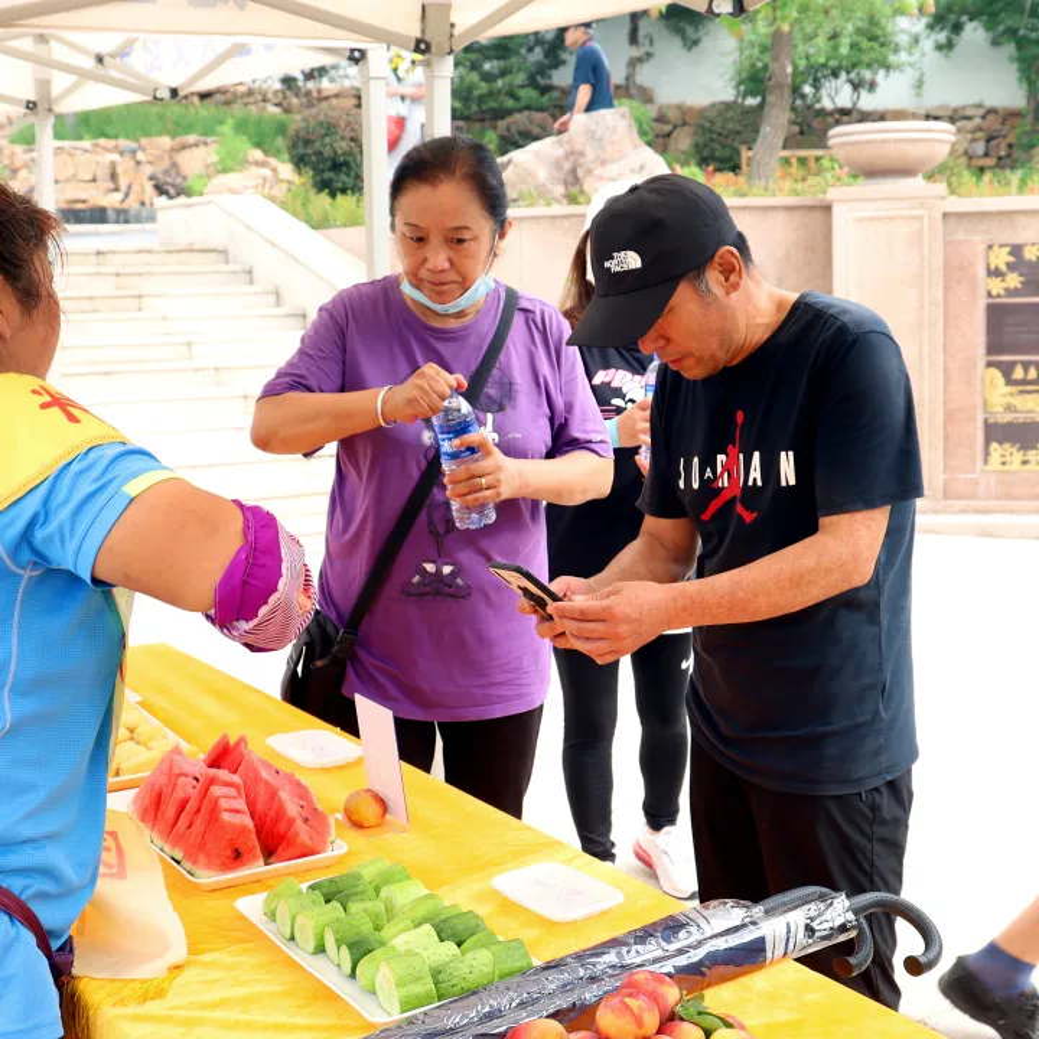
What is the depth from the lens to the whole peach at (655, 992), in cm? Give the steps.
Edges: (626, 976), (674, 1015)
Actual size across the view ≈ 6.4 cm
Size in pixels = √((674 - 626)² + (1015 - 976)²) = 62 px
Focal length ≈ 1350 px
Depth = focal length × actual size / size in pixels = 1350 × 6.4 / 62 = 139.4 cm
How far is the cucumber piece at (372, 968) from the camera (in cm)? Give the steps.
Edges: (391, 944), (362, 987)
Actual size across the view ≈ 6.1 cm
Size in pixels = √((391 - 362)² + (987 - 944)²) = 52 px
Depth = focal length × actual size / size in pixels = 1350 × 6.1 / 52 = 158.4 cm
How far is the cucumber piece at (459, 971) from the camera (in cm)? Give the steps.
Edges: (433, 982), (494, 963)
Actual size across the view ≈ 7.3 cm
Size in pixels = √((494 - 433)² + (982 - 963)²) = 64 px
Depth = focal length × actual size / size in pixels = 1350 × 7.3 / 64 = 154.0 cm
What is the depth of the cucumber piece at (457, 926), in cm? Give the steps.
Edges: (439, 940), (478, 915)
Actual size across the view ≈ 5.7 cm
Size in pixels = √((478 - 439)² + (940 - 915)²) = 46 px
Depth = focal length × actual size / size in pixels = 1350 × 5.7 / 46 = 167.3 cm
